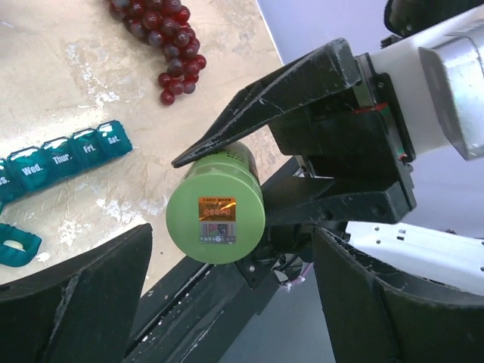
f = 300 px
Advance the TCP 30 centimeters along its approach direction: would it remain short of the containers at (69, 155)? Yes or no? No.
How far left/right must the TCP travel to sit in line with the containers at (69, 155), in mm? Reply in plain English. The arm's lateral step to align the jaws with the containers at (69, 155) is 173 millimeters to the left.
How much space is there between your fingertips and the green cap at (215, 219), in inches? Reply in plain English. The gap from the gripper tips to the green cap at (215, 219) is around 0.4 inches.
